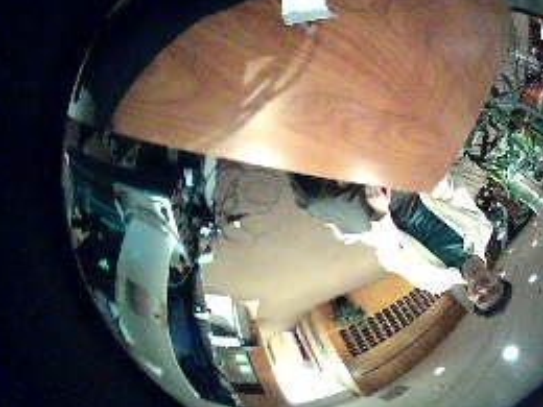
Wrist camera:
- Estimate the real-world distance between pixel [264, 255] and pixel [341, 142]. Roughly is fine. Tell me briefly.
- Best guess: 1.72 meters.
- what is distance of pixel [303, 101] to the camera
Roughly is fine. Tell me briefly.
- 0.11 meters from the camera.
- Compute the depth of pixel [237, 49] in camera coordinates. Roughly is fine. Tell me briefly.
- About 0.08 meters.
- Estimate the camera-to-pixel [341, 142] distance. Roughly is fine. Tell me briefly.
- Depth: 0.14 meters.
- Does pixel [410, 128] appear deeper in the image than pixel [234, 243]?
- no
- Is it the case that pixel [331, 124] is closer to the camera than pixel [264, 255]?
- yes
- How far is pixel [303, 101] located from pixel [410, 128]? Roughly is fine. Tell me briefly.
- 0.14 meters or so.
